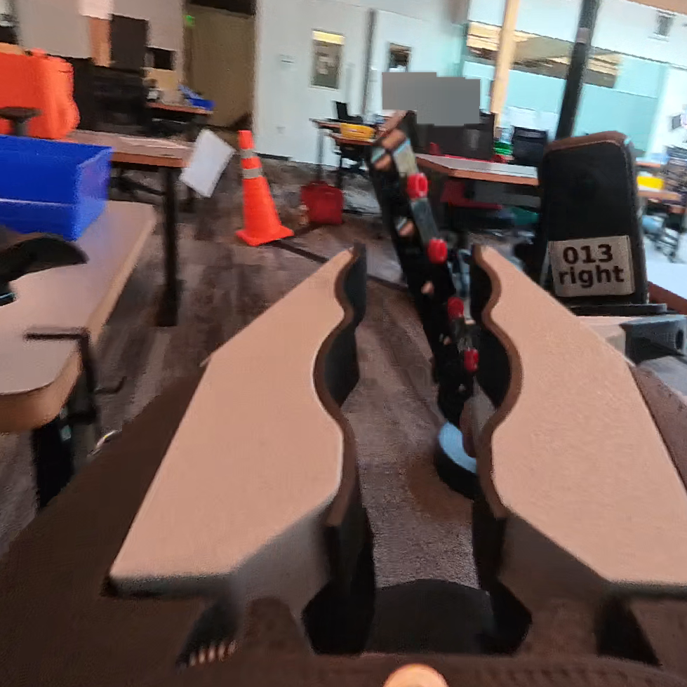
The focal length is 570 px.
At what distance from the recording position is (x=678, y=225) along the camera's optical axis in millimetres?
2614

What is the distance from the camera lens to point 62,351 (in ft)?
1.660

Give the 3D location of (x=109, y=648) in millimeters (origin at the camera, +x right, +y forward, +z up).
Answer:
(-23, 63, -30)

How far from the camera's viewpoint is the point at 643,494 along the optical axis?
0.226 ft

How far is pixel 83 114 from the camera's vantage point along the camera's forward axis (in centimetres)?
349.2

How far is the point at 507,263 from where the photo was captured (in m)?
0.117

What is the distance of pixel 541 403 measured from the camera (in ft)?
0.273

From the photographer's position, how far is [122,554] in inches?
2.80

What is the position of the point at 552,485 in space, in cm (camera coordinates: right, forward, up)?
(2.8, 7.1, -1.8)

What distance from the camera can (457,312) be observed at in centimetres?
14.1

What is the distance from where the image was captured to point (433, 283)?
0.442 ft
